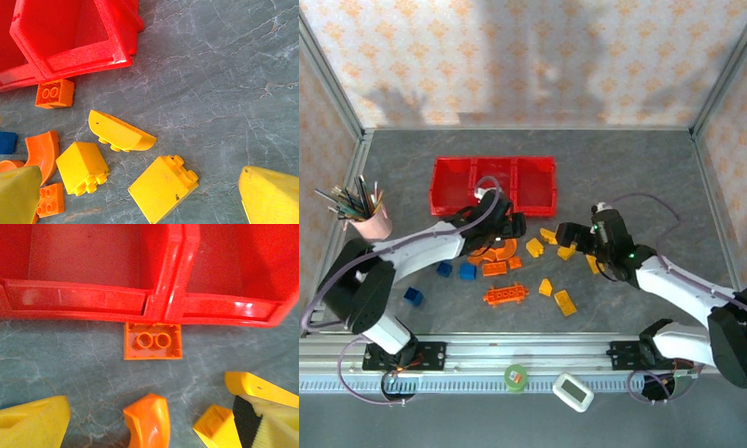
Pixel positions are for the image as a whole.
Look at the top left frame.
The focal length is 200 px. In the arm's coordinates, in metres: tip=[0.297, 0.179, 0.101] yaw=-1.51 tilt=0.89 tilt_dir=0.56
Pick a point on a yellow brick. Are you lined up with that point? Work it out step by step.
Yellow brick: at (163, 186)
Spot straight below the gripper: (183, 170)
Gap right in the image ~ -0.014 m
Gap up in the image ~ -0.011 m
Image right, in the arm's axes = (cos(yaw), sin(yaw)) = (cos(-1.51), sin(-1.51)) = (0.061, -0.998)
Image up, in the arm's axes = (-sin(yaw), cos(yaw)) = (0.998, 0.061)
Move = gap right * image right + gap up * image up = -0.014 * (0.061, -0.998) + (-0.011) * (0.998, 0.061) = (-0.012, 0.013) m
Target = tip + move = (0.297, 0.179) + (-0.012, 0.013) = (0.285, 0.192) m
Length of the move = sqrt((-0.012)**2 + 0.013**2) = 0.018 m
Lined up (within 0.02 m)? 0.018 < 0.02, so yes
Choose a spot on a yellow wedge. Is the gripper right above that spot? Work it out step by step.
Yellow wedge: at (120, 131)
Spot straight below the gripper: (183, 170)
Gap right in the image ~ -0.051 m
Gap up in the image ~ 0.031 m
Image right, in the arm's axes = (cos(yaw), sin(yaw)) = (cos(-1.51), sin(-1.51)) = (0.061, -0.998)
Image up, in the arm's axes = (-sin(yaw), cos(yaw)) = (0.998, 0.061)
Move = gap right * image right + gap up * image up = -0.051 * (0.061, -0.998) + 0.031 * (0.998, 0.061) = (0.028, 0.053) m
Target = tip + move = (0.297, 0.179) + (0.028, 0.053) = (0.325, 0.232) m
Length of the move = sqrt(0.028**2 + 0.053**2) = 0.060 m
Lined up (within 0.02 m)? 0.060 >= 0.02, so no
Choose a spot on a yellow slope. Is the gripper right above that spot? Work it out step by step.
Yellow slope: at (82, 168)
Spot straight below the gripper: (183, 170)
Gap right in the image ~ -0.093 m
Gap up in the image ~ 0.001 m
Image right, in the arm's axes = (cos(yaw), sin(yaw)) = (cos(-1.51), sin(-1.51)) = (0.061, -0.998)
Image up, in the arm's axes = (-sin(yaw), cos(yaw)) = (0.998, 0.061)
Move = gap right * image right + gap up * image up = -0.093 * (0.061, -0.998) + 0.001 * (0.998, 0.061) = (-0.005, 0.093) m
Target = tip + move = (0.297, 0.179) + (-0.005, 0.093) = (0.292, 0.272) m
Length of the move = sqrt((-0.005)**2 + 0.093**2) = 0.093 m
Lined up (within 0.02 m)? 0.093 >= 0.02, so no
